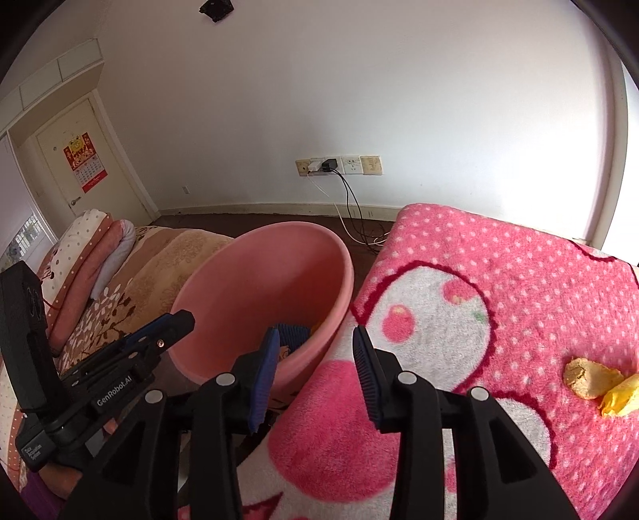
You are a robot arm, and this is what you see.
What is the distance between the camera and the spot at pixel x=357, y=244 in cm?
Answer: 107.6
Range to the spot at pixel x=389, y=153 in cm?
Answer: 85.9
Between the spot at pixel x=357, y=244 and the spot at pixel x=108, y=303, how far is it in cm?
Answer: 95.1
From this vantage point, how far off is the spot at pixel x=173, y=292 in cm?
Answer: 33.6
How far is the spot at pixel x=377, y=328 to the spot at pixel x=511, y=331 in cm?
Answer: 11.9
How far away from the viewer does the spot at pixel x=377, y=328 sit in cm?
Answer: 19.4
